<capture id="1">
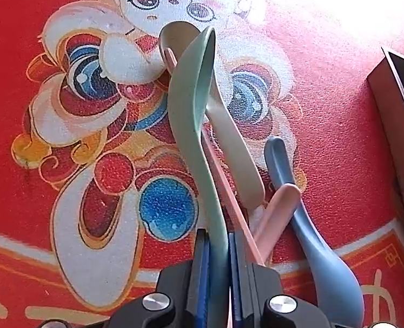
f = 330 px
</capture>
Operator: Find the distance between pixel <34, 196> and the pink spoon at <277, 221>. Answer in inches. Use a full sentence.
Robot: The actual distance between pixel <34, 196> and the pink spoon at <277, 221> is close to 5.6 inches.
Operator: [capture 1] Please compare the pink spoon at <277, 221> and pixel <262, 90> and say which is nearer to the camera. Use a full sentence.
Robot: Of the two, the pink spoon at <277, 221> and pixel <262, 90>, the one nearest the camera is the pink spoon at <277, 221>.
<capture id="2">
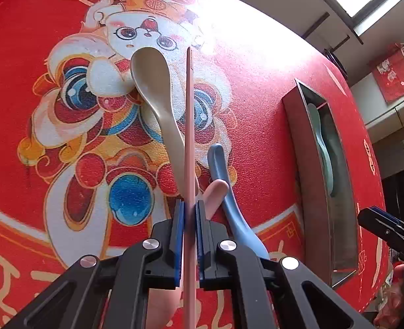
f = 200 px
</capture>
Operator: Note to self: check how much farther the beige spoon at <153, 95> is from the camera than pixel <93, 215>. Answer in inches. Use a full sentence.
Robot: The range offset of the beige spoon at <153, 95> beyond pixel <93, 215> is 1.7 inches.
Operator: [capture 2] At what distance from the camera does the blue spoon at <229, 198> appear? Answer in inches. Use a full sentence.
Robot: The distance between the lens and the blue spoon at <229, 198> is 7.0 inches.
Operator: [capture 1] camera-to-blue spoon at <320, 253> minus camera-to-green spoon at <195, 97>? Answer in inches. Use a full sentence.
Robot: Along the optical axis, the blue spoon at <320, 253> is offset behind the green spoon at <195, 97> by 2.7 inches.
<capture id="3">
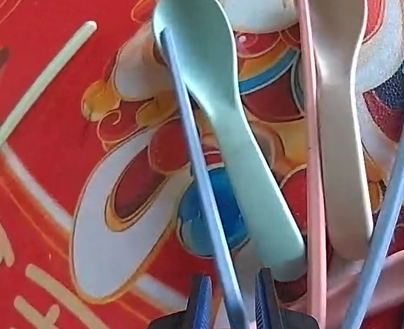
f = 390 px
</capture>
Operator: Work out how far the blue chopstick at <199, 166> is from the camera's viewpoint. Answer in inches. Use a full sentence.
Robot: The blue chopstick at <199, 166> is at a depth of 5.8 inches.
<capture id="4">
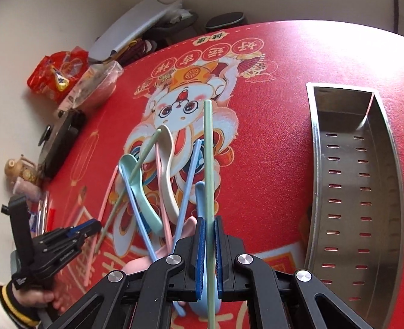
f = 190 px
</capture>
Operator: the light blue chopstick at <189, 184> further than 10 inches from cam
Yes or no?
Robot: No.
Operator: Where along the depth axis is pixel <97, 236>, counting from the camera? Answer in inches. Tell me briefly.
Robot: The distance from the camera to pixel <97, 236> is 10.3 inches.
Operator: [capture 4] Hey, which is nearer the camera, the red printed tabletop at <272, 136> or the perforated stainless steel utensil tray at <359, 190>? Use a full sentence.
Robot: In the depth comparison of the red printed tabletop at <272, 136> and the perforated stainless steel utensil tray at <359, 190>, the closer one is the perforated stainless steel utensil tray.
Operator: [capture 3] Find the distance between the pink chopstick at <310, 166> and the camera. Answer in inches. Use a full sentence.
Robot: Seen from the camera, the pink chopstick at <310, 166> lies at a depth of 5.5 inches.
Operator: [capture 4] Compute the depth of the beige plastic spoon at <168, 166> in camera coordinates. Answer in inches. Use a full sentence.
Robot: The distance from the camera to the beige plastic spoon at <168, 166> is 9.2 inches.
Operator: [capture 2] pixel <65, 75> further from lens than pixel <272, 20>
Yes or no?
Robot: No.
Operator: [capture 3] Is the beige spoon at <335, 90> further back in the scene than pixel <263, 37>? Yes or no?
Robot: No.
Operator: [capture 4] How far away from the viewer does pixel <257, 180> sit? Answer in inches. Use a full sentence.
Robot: Seen from the camera, pixel <257, 180> lies at a depth of 7.7 inches.
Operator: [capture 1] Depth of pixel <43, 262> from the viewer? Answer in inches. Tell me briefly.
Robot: The range from the camera to pixel <43, 262> is 6.2 inches.
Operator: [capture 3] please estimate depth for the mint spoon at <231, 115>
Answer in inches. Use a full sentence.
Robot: In camera coordinates, the mint spoon at <231, 115> has a depth of 6.0 inches.
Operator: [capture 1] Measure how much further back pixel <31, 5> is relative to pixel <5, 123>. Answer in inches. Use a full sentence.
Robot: Taking pixel <5, 123> as the reference, pixel <31, 5> is farther away by 2.0 inches.
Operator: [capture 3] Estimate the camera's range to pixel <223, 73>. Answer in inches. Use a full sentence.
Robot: Seen from the camera, pixel <223, 73> lies at a depth of 6.5 inches.
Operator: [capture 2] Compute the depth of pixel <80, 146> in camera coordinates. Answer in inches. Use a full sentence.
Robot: The estimated depth of pixel <80, 146> from the camera is 5.4 inches.
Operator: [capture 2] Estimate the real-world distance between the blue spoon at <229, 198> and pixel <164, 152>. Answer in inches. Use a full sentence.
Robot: Taking depth into account, the blue spoon at <229, 198> and pixel <164, 152> are 2.7 inches apart.
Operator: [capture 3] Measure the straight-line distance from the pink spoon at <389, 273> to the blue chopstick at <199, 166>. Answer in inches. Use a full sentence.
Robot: Measured point to point, the pink spoon at <389, 273> and the blue chopstick at <199, 166> are 3.1 inches apart.
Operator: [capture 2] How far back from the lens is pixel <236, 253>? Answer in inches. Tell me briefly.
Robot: The distance from the camera to pixel <236, 253> is 2.9 inches.
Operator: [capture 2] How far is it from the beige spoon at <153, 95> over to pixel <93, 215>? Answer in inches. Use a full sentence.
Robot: The straight-line distance between the beige spoon at <153, 95> and pixel <93, 215> is 4.4 inches.
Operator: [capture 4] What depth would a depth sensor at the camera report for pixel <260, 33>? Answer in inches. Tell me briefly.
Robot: In camera coordinates, pixel <260, 33> has a depth of 13.5 inches.
